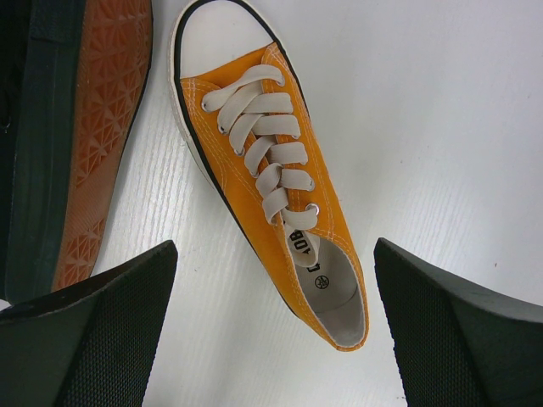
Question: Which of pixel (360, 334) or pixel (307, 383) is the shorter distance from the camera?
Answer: pixel (360, 334)

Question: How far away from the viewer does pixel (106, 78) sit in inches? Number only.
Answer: 7

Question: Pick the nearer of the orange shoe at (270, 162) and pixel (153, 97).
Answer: orange shoe at (270, 162)

